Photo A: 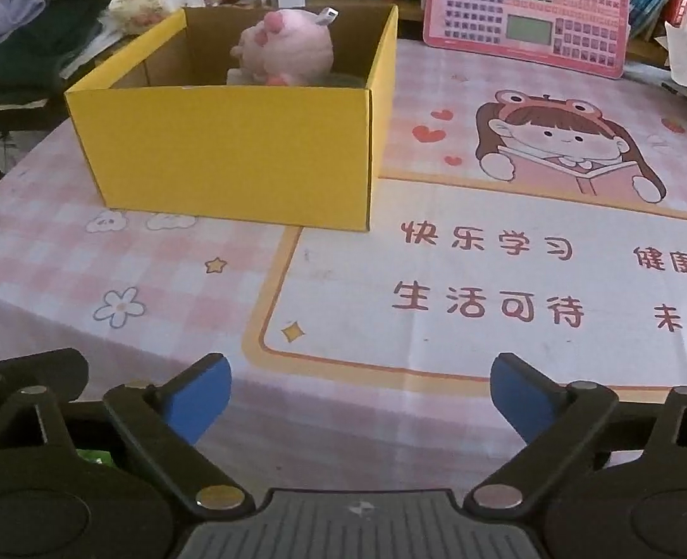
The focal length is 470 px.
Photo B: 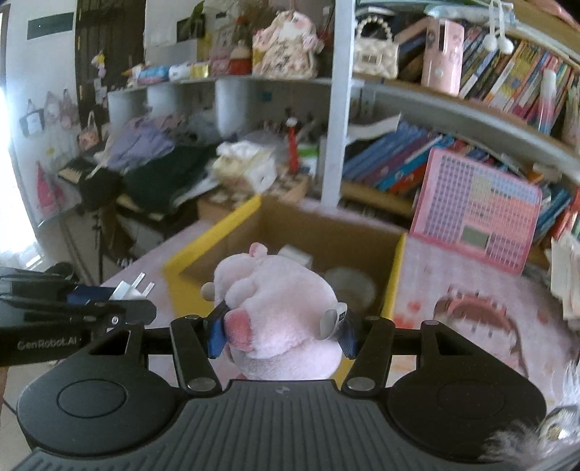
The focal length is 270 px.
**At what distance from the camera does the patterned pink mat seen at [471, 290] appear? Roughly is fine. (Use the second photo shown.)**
Around 428 mm.

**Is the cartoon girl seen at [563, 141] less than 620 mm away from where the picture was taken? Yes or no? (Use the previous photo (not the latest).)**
Yes.

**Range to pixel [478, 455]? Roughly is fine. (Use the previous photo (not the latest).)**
Looks like 266 mm.

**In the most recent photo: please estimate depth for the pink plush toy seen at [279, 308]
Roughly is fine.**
It's about 113 mm away.

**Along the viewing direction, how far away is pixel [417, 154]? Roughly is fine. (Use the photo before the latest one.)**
Looks like 435 mm.

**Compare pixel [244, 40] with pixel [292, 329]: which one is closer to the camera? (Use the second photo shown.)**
pixel [292, 329]

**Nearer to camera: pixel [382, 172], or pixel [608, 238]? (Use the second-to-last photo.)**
It's pixel [608, 238].

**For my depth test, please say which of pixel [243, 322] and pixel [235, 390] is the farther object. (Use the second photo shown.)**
It would be pixel [243, 322].

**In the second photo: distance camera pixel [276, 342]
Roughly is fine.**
Its depth is about 106 mm.

